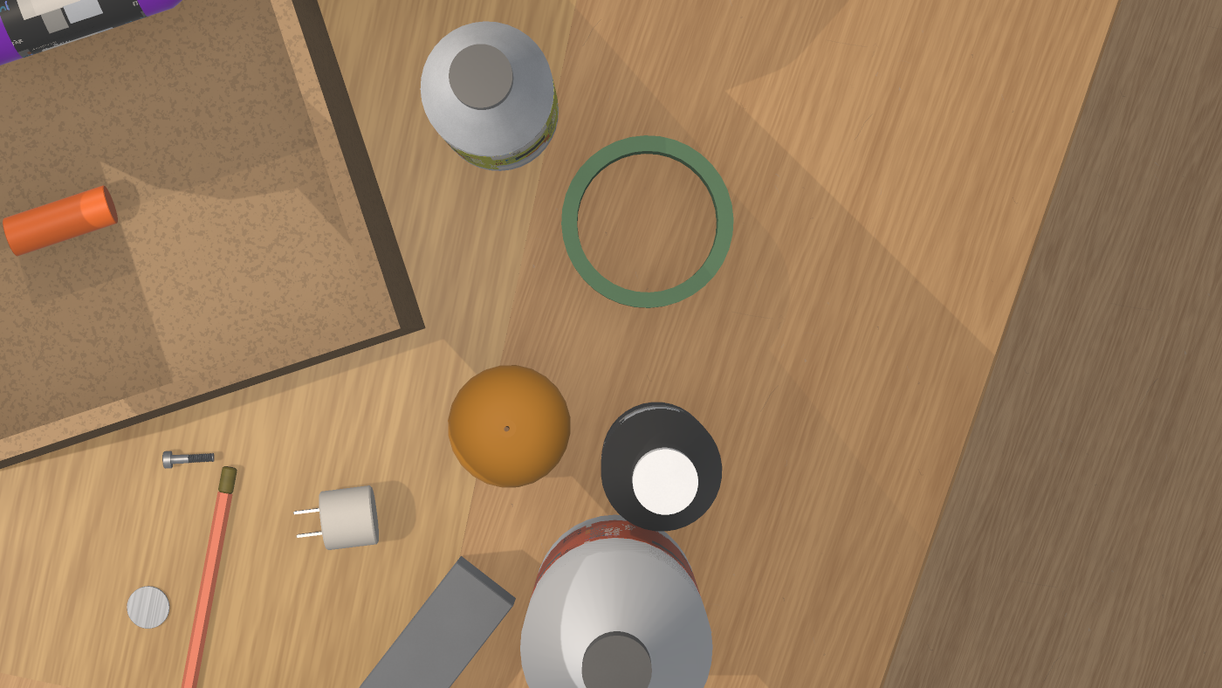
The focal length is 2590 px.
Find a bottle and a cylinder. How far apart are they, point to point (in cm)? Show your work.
Bottle: pixel (490, 95), depth ≈ 121.5 cm
Cylinder: pixel (59, 220), depth ≈ 138.8 cm
Offset across the image ≈ 24.5 cm
Depth offset = 138.8 - 121.5 = 17.3 cm
Total distance = sqrt(offset across the image^2 + depth offset^2) = sqrt(24.5^2 + 17.3^2) = 30.0 cm
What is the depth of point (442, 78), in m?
1.250
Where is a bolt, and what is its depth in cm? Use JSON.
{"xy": [185, 458], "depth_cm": 140.7}
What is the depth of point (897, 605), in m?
1.415
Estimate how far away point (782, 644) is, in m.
1.415
